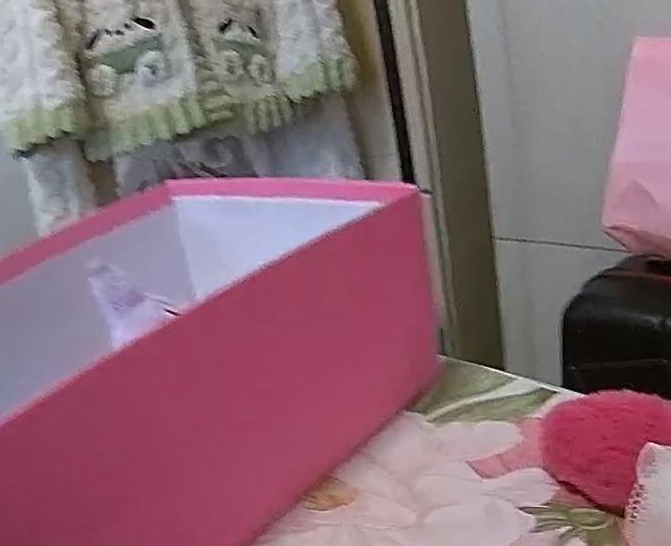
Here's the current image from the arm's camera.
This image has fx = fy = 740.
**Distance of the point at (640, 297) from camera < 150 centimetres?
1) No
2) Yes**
2

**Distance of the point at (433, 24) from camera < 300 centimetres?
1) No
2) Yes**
2

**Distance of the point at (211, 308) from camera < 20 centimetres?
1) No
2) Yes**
1

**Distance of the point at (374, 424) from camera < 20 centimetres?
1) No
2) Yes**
1

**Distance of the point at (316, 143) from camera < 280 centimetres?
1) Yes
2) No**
1

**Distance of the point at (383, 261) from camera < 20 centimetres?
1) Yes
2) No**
2

